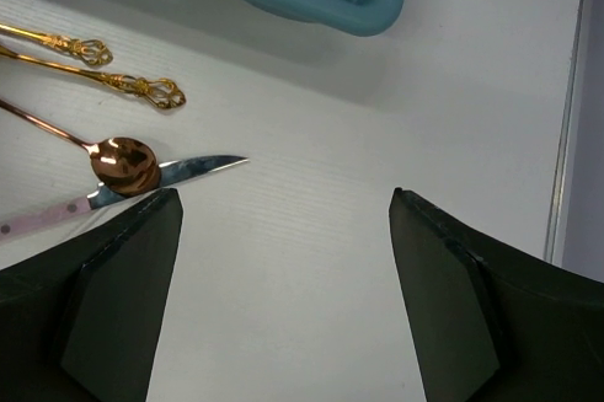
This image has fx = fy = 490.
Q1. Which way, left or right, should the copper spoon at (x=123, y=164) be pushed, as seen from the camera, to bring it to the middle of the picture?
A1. Right

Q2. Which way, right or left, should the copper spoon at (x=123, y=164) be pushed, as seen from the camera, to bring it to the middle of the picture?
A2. Right

